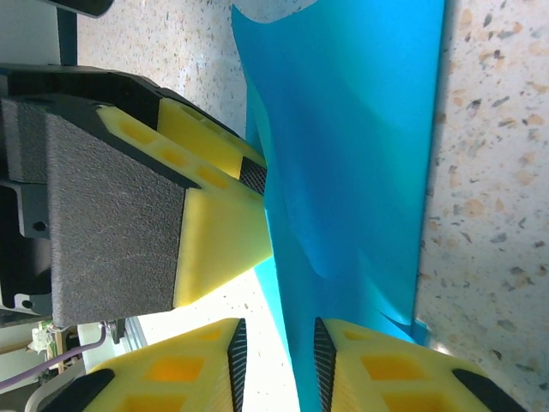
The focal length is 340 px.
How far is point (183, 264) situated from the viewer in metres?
0.086

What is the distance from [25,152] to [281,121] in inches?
3.45

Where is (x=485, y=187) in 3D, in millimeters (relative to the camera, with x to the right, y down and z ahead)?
(50, -5, 79)

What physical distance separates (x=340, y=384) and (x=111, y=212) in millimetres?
63

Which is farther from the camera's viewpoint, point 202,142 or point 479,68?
point 202,142

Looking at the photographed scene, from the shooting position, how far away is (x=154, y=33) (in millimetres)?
248

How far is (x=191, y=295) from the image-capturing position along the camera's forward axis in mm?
91

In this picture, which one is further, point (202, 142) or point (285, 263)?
point (202, 142)

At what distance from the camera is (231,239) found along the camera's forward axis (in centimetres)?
9.3

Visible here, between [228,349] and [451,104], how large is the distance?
0.079 meters

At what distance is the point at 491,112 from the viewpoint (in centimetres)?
7.7

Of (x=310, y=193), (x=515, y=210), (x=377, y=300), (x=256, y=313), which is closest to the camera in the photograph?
(x=515, y=210)

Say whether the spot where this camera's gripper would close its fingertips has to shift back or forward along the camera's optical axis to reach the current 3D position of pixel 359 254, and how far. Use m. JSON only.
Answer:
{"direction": "forward", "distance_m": 0.018}

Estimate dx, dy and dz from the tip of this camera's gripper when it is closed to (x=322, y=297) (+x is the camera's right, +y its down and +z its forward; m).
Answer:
(0.016, -0.002, 0.032)

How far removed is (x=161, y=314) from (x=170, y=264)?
239 mm

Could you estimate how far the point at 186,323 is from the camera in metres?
0.249

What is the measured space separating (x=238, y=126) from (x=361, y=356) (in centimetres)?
12.6

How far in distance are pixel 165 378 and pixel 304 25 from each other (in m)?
0.120

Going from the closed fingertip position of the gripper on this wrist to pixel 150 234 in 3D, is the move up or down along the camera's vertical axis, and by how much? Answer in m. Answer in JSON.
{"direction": "up", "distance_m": 0.028}

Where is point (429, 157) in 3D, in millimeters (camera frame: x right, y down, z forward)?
(41, -14, 90)

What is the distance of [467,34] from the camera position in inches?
3.14

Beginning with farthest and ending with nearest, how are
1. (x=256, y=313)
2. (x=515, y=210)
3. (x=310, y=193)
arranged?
1. (x=256, y=313)
2. (x=310, y=193)
3. (x=515, y=210)

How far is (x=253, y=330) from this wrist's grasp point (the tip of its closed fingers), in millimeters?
85

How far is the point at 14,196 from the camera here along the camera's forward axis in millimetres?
91

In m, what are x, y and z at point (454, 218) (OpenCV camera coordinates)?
(0.046, 0.002, 0.086)

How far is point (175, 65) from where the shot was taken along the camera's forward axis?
22.2 cm

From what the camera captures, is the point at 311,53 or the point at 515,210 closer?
the point at 515,210
